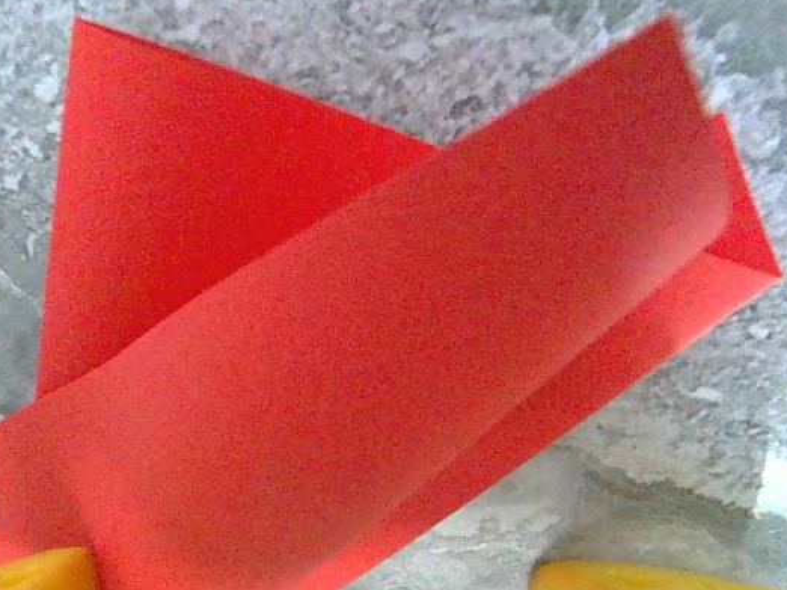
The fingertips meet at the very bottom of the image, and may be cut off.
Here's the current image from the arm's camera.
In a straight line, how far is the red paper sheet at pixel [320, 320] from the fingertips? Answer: 4.5cm
